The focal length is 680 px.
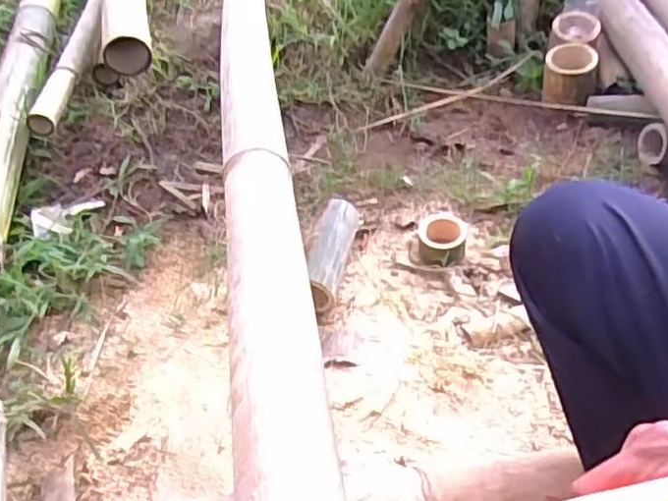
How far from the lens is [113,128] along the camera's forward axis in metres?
1.135

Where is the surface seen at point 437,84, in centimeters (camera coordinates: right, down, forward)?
(18.5, -29.6, 121.9)

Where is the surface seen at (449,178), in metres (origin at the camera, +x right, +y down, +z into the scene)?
(0.173, -0.108, 1.025)

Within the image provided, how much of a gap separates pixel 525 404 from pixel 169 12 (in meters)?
1.052

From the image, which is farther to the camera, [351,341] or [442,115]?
[442,115]

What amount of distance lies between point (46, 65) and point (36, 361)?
61.5 centimetres

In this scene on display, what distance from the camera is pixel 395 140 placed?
3.669 feet

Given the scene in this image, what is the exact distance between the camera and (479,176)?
3.343 ft

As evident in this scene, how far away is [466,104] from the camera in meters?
1.155

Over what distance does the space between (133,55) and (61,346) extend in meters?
0.466

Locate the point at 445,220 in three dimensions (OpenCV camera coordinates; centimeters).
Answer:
(14.8, -4.0, 90.6)

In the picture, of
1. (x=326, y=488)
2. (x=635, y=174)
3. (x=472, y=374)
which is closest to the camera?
(x=326, y=488)

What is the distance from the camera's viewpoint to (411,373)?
75.9cm

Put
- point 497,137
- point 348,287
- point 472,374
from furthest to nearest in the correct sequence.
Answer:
point 497,137 → point 348,287 → point 472,374

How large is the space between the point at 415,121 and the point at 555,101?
0.758 ft

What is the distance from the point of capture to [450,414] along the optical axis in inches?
28.44

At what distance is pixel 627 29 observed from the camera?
3.581ft

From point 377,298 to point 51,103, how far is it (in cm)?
57.8

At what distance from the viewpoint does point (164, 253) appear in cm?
96.0

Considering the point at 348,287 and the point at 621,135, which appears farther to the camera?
the point at 621,135

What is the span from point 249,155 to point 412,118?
456 millimetres

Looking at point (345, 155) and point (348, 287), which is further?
point (345, 155)

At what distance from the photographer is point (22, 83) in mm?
1103
